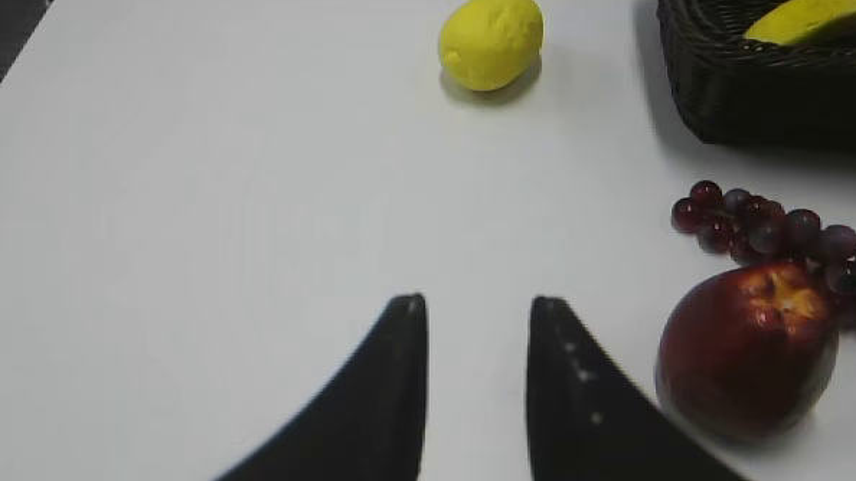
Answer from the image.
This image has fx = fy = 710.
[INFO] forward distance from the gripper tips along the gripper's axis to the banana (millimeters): 356
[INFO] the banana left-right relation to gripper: right
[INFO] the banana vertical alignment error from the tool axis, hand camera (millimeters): up: 2
